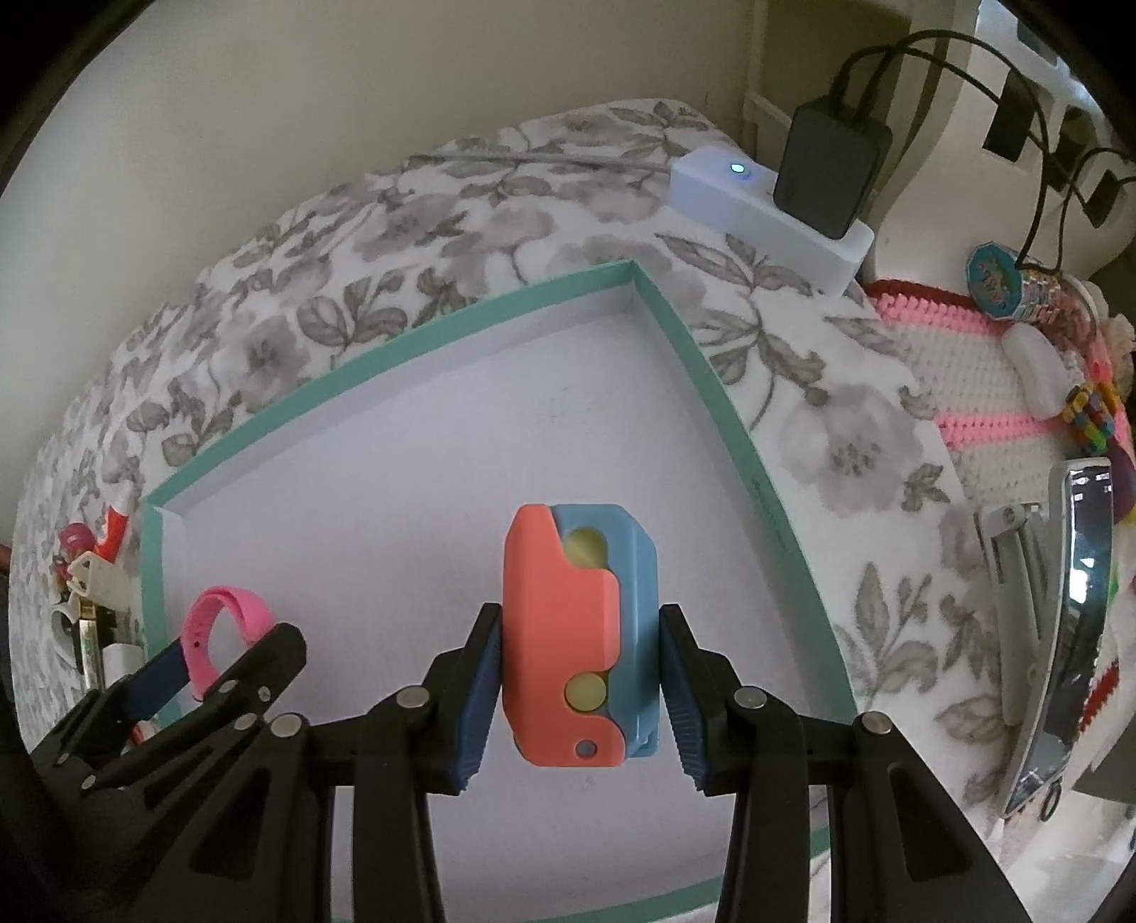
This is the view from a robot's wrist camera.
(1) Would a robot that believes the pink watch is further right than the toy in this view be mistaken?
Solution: yes
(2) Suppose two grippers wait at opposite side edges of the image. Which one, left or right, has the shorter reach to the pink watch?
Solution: left
